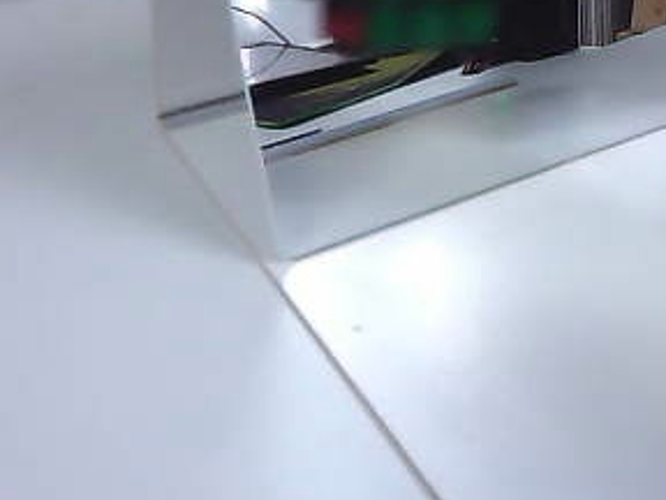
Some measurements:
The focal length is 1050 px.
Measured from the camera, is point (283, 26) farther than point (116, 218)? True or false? true
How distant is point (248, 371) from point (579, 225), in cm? about 11.4 centimeters
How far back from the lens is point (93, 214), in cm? about 35.8 centimeters
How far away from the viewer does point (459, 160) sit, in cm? about 35.9 centimeters
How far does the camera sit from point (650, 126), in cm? about 37.2 centimeters
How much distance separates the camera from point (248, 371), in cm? about 28.4 centimeters
